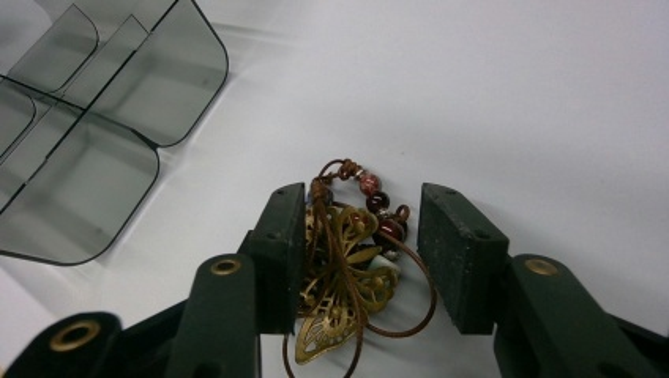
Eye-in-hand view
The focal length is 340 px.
If I'm looking through this camera, how far away is the surface at <262, 126>? I need it in centimetres. Answer in a sentence.
I'd estimate 15.9 centimeters.
If I'm looking through this camera, how far away is the surface at <661, 106>? I need it in centimetres. Answer in a sentence.
I'd estimate 11.4 centimeters.
If I'm looking through this camera, how far away is the surface at <433, 289>? I need it in centimetres. Answer in a sentence.
I'd estimate 10.8 centimeters.
If I'm looking through this camera, how far away is the surface at <43, 115>? I need it in centimetres. Answer in a sentence.
I'd estimate 20.9 centimeters.
If I'm looking through this camera, how far away is the surface at <123, 211>? I need it in centimetres. Answer in a sentence.
I'd estimate 15.2 centimeters.
